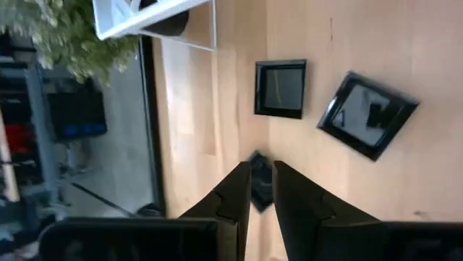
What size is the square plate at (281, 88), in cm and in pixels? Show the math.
True size ≈ 6.6 cm
Opposite edges: (277, 116), (281, 60)
Size in the image = √((281 - 277)² + (116 - 60)²) = 56 px
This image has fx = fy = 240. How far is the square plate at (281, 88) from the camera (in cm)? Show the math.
Distance from the camera = focal length · true size / size in the image = 240 · 6.6 / 56 = 28.3 cm
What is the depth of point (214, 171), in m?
0.37
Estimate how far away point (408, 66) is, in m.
0.20
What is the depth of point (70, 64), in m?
0.28
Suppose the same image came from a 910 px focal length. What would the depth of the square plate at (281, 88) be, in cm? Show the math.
Distance from the camera = focal length · true size / size in the image = 910 · 6.6 / 56 = 107.2 cm
